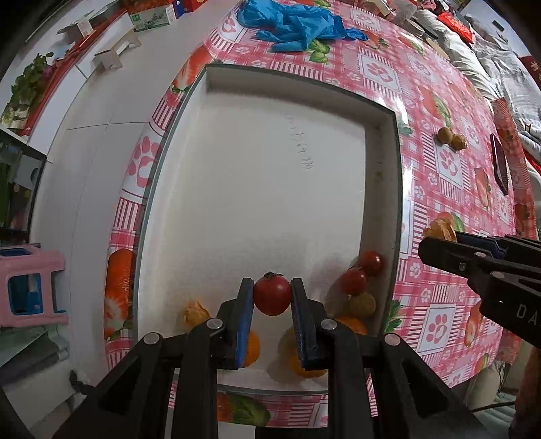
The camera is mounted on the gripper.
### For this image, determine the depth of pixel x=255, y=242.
Around 17.6cm.

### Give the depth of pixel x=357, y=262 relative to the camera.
It's roughly 18.5cm from the lens.

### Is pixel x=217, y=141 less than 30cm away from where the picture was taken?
yes

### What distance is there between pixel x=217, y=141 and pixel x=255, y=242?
It's about 10.3cm.

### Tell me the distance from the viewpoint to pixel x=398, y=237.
The camera is 16.2cm from pixel x=398, y=237.

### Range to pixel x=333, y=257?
Maybe 18.3cm.

